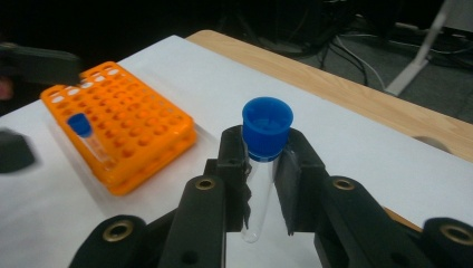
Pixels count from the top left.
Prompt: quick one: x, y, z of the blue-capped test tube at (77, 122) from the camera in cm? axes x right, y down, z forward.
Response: -14.0, -1.0, 21.2

